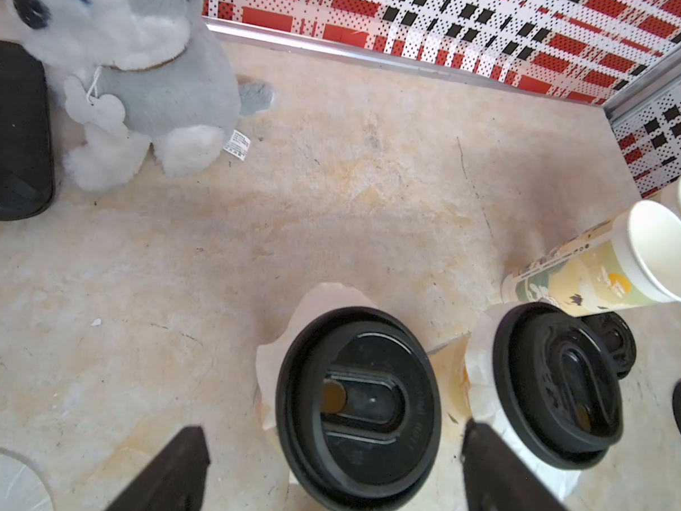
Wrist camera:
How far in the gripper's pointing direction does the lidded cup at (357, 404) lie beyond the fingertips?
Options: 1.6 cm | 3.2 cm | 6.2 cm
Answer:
6.2 cm
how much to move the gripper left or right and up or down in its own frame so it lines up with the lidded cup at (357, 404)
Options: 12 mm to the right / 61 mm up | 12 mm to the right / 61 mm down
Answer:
12 mm to the right / 61 mm down
